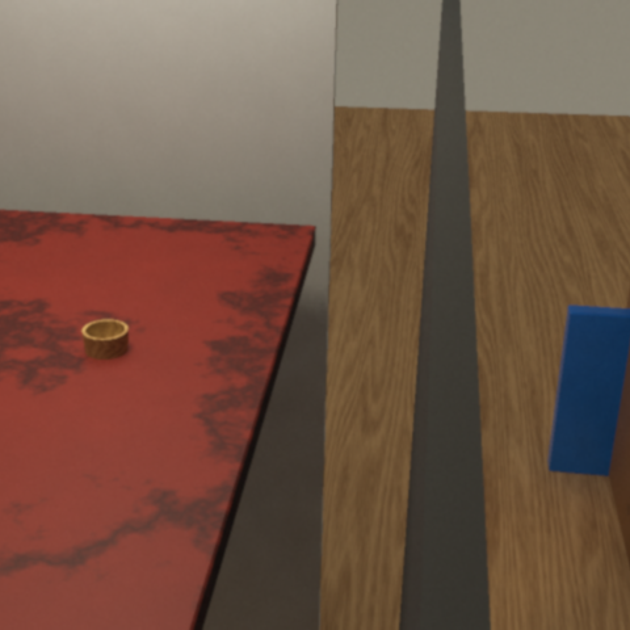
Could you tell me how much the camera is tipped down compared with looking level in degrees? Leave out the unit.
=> 26
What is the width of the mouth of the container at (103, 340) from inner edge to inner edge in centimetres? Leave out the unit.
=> 4.0
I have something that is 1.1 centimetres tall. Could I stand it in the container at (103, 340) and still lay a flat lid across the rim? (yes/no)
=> Yes.
